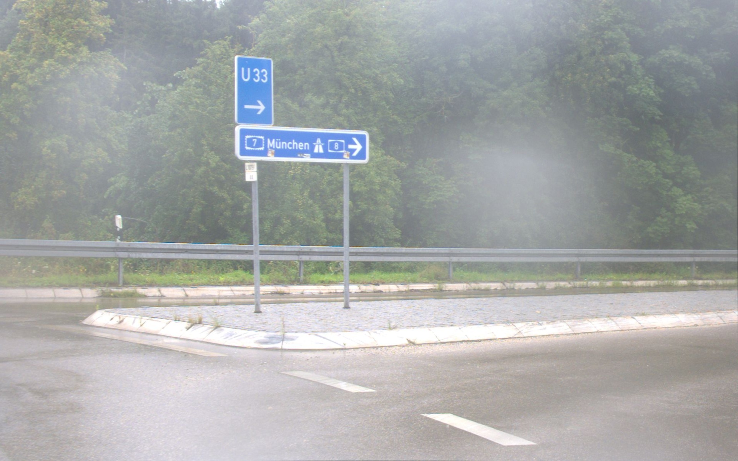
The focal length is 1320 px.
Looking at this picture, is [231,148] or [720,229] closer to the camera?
[231,148]

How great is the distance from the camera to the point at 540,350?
15.7 meters

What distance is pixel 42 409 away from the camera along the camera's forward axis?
33.2 feet

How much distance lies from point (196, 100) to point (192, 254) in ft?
6.73

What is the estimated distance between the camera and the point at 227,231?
17727mm

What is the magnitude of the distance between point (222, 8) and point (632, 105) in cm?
2217

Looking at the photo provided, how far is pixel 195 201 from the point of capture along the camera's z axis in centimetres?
1771

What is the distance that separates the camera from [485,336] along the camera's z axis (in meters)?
16.4

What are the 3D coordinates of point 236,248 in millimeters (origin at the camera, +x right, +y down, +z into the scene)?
(-1757, 308, 17816)

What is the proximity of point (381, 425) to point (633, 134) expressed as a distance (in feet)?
78.0

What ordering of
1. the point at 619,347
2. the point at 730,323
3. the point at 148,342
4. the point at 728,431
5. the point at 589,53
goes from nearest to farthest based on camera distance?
the point at 728,431, the point at 619,347, the point at 148,342, the point at 730,323, the point at 589,53

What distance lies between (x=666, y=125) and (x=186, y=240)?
76.2ft

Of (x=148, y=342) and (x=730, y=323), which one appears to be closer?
(x=148, y=342)

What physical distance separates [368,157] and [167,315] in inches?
142

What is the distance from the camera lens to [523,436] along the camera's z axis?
31.3ft

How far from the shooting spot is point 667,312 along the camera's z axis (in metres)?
19.2

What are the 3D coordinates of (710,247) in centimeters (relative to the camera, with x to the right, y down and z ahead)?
(1034, 64, 3955)

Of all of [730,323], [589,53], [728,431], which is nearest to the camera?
[728,431]

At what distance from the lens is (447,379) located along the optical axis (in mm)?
18193

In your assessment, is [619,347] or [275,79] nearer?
[619,347]

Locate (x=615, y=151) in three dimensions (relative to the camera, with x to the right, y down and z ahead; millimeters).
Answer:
(6921, -2045, 36650)

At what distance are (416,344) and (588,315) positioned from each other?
387 cm

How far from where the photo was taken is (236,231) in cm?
1777
